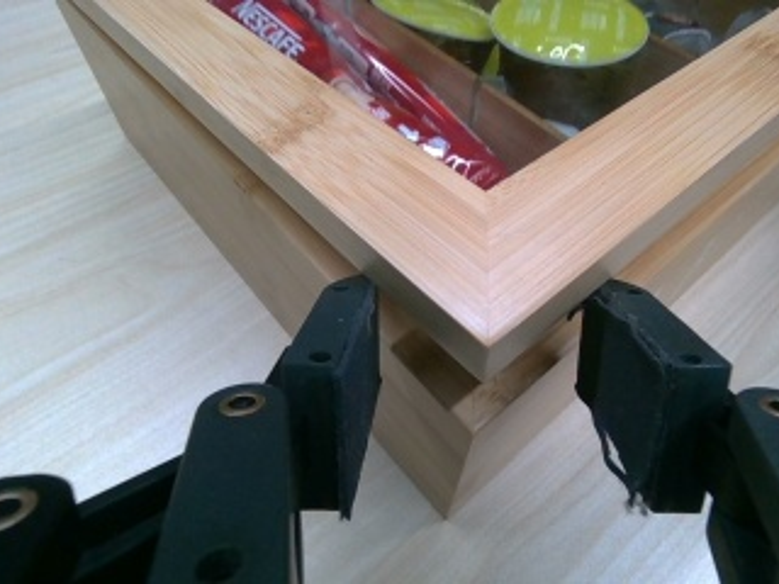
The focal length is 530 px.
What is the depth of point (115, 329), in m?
0.192
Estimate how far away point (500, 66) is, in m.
0.179
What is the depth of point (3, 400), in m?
0.175
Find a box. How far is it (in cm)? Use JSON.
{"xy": [315, 195], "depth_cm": 8.8}
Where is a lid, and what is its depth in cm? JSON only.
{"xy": [568, 32], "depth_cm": 17.1}
